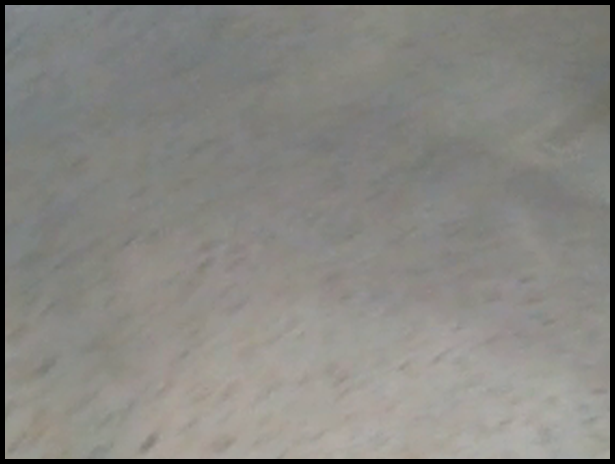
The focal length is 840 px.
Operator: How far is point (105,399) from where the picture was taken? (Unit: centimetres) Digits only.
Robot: 23.9
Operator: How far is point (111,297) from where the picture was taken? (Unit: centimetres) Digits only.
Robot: 26.1
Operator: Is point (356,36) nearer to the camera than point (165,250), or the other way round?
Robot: point (165,250)
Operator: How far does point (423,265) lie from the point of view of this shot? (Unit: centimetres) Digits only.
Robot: 34.7
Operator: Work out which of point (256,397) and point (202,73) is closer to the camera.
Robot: point (256,397)
